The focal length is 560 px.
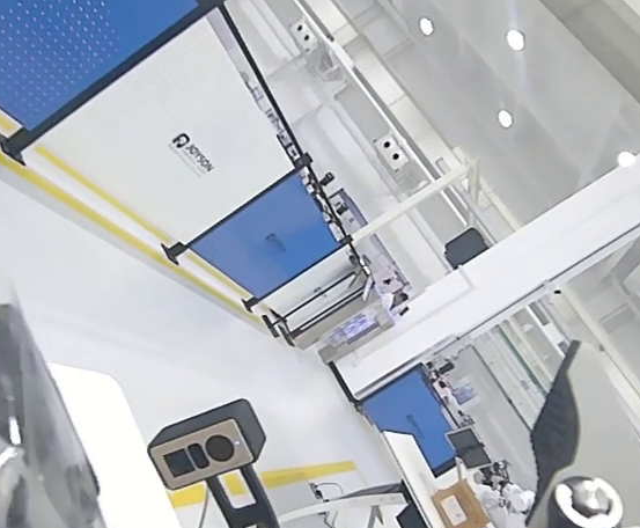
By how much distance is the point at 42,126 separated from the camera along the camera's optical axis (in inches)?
96.63

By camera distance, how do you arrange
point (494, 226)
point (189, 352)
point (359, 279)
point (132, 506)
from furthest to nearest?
point (494, 226), point (359, 279), point (189, 352), point (132, 506)

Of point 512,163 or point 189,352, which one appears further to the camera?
point 512,163

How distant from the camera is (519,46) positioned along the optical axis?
6.283m

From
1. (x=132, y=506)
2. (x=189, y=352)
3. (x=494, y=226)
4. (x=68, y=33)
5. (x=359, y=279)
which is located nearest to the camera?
(x=132, y=506)

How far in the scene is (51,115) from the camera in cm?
245.6

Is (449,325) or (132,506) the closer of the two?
(132,506)

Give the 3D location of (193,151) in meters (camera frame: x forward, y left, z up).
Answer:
(3.020, 0.675, 0.604)

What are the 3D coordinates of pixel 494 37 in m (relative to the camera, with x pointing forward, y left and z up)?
(6.417, -1.924, 2.492)

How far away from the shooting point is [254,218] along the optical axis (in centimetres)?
373.1

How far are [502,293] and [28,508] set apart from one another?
5630mm

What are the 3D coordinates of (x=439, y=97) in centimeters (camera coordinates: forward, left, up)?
(731.1, -150.8, 209.4)

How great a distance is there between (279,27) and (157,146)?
4403 millimetres

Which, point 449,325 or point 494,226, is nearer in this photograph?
point 449,325

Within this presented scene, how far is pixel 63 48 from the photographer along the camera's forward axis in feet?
7.327

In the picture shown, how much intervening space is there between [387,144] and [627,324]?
3.586 metres

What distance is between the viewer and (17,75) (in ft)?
7.352

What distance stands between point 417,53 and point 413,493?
635.2 centimetres

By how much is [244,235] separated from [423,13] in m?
4.782

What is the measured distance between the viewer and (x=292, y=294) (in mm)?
4803

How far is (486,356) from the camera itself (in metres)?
6.775

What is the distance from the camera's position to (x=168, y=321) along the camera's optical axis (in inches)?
118.81

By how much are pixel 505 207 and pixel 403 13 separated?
9.235ft
